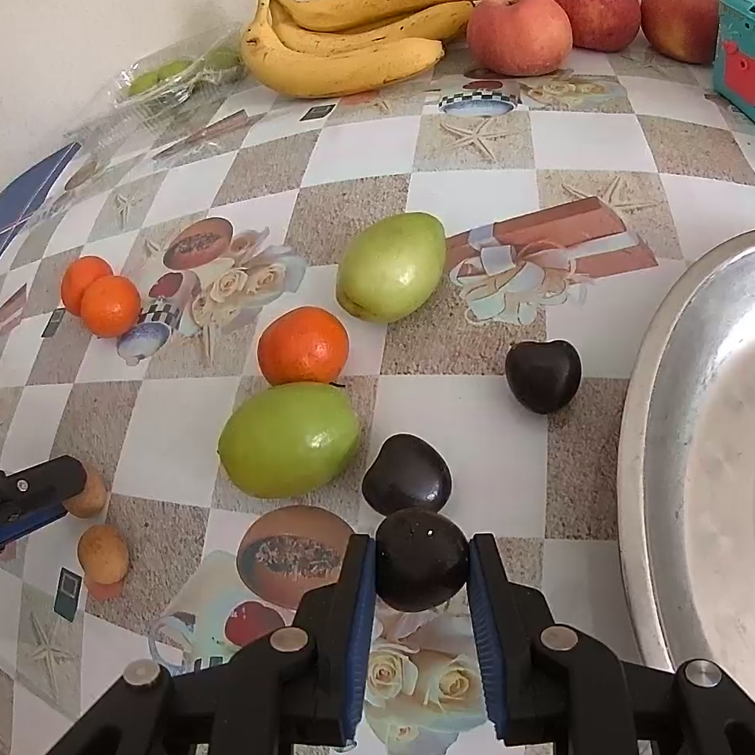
Suppose the dark fruit near (407, 475) leans over sideways onto the green mango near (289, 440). Which side of the dark fruit near (407, 475) should be propped, right or left, camera's view? Format: JSON
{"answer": "left"}
A tight bounding box around the dark fruit near (407, 475) must grow to also include the green mango. Which side edge has to be pushed outward, the right or left one? Format: JSON
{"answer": "left"}
